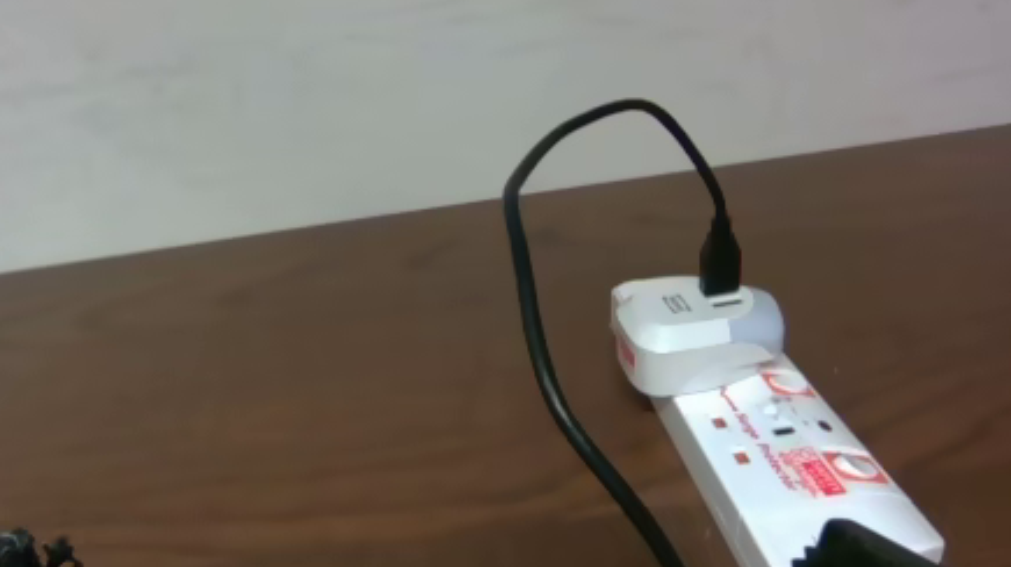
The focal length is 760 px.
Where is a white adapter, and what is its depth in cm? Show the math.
Location: (693, 340)
Opposite edges: (616, 343), (782, 322)
Size in pixels = sqrt((782 - 616)^2 + (343 - 322)^2) = 167 px
True size: about 7.3 cm
Depth = focal length * true size / size in pixels = 760 * 7.3 / 167 = 33.2 cm
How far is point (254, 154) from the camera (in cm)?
59.5
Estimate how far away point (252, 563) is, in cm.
33.1
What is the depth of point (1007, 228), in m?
0.467
